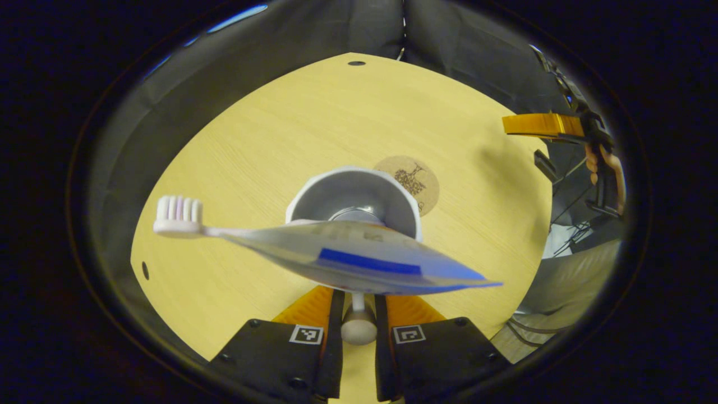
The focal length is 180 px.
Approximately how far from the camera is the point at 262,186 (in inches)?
10.34

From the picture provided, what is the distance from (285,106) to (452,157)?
0.39 meters

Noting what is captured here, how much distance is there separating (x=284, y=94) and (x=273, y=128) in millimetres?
164

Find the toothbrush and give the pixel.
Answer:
(178, 213)

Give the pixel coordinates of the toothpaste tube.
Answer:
(364,264)

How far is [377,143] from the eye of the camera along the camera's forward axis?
0.28 metres

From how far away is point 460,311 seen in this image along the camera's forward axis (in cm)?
16.8

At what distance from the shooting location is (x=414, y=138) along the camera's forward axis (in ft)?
0.94

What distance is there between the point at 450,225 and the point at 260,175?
12.50 inches

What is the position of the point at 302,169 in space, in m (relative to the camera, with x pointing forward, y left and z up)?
(0.269, 0.091, 0.063)

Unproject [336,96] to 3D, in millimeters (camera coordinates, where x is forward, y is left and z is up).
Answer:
(341, 52, 283)

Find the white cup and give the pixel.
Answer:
[353, 193]

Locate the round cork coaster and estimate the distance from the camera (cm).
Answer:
(418,177), 25.4 cm

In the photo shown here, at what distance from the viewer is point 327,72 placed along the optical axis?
0.40 m

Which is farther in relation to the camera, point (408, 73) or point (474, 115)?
point (408, 73)

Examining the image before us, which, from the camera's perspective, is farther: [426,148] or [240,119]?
[240,119]

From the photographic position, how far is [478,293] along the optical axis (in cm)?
17.5

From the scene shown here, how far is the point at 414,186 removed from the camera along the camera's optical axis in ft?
0.81

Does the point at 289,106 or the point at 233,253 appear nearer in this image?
the point at 233,253

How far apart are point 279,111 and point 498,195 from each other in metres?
0.50

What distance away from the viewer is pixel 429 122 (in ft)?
1.00
